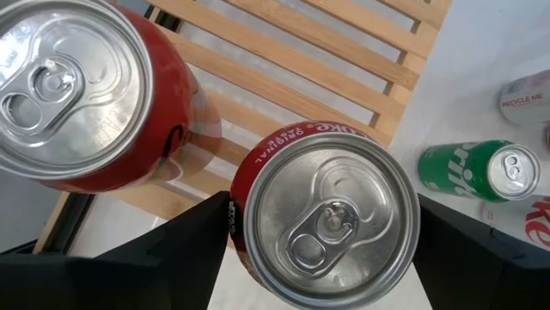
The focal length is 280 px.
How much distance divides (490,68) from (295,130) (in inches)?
17.77

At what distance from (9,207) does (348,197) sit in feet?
1.491

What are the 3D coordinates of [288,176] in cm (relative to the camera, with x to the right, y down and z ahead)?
(0.4, 0.6, 9.0)

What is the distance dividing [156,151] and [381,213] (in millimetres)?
77

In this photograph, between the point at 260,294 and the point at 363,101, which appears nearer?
the point at 363,101

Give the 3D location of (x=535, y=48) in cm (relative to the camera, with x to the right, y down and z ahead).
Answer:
(38.4, -16.2, 41.0)

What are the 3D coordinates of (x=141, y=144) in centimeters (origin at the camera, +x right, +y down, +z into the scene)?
(-4.3, -0.4, 8.7)

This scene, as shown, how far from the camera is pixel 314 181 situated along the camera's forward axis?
0.090 meters

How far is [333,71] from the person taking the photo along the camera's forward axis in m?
0.214

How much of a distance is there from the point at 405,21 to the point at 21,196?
48.1cm

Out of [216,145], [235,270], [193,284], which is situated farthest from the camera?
[235,270]

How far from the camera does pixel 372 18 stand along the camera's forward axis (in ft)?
0.706

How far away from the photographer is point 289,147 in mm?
89

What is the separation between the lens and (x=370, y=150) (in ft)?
0.296

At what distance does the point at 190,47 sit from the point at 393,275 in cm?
19.5

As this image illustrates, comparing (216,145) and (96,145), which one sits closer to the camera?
(96,145)

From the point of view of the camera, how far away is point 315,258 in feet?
0.288

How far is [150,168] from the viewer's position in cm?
9.7

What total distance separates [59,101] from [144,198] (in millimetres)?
135

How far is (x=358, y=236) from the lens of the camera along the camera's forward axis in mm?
89

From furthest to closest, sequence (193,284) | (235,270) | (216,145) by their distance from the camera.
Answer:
(235,270), (216,145), (193,284)

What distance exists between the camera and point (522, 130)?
0.405 meters
